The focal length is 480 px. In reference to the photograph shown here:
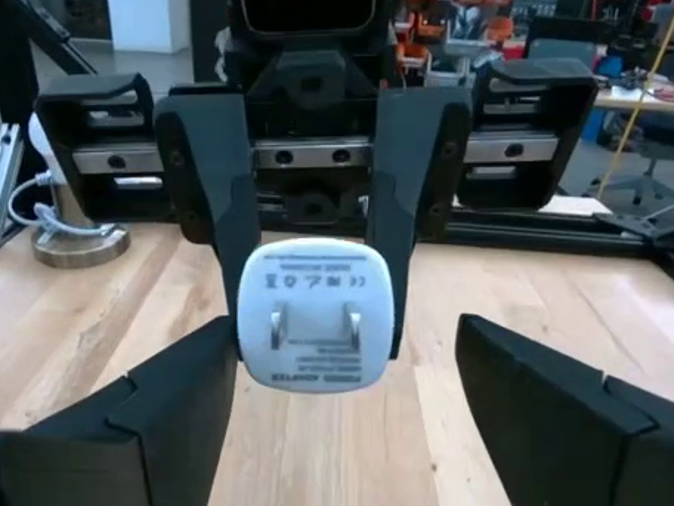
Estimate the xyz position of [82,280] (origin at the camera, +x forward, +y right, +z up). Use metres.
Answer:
(0.437, -0.244, -0.026)

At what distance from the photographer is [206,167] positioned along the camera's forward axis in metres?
0.138

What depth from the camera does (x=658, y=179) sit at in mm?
3205

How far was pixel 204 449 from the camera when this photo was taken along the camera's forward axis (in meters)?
0.080

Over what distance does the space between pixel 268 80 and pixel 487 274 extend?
40.8cm

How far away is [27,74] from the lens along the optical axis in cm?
46.9

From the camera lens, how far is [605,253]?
22.49 inches

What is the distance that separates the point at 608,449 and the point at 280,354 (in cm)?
5.5

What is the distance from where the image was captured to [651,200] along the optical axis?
3.021 metres

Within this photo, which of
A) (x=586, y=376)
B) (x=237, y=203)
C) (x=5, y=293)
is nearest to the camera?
(x=586, y=376)

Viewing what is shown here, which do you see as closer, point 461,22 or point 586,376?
point 586,376

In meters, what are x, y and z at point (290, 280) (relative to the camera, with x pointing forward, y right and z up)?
(0.090, -0.009, -0.005)

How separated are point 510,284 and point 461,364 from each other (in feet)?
1.392

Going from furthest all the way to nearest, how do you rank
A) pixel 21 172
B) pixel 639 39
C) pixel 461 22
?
pixel 639 39 → pixel 461 22 → pixel 21 172

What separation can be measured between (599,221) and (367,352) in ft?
2.009

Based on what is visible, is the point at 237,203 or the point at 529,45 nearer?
the point at 237,203

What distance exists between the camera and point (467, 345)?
3.98 inches

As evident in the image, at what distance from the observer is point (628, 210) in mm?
2888

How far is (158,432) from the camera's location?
61 mm

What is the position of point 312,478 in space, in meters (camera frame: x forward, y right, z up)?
(0.285, -0.015, -0.135)

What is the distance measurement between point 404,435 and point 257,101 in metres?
0.245

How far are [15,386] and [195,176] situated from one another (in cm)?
27.8

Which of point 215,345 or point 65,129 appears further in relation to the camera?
point 65,129
